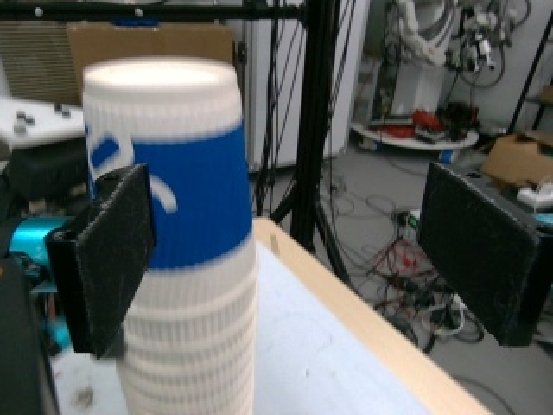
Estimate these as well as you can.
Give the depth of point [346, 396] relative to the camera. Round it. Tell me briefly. 18 in, roughly.
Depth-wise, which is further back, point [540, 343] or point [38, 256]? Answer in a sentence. The farther one is point [540, 343].
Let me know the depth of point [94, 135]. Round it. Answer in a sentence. The camera is 6 in from point [94, 135].
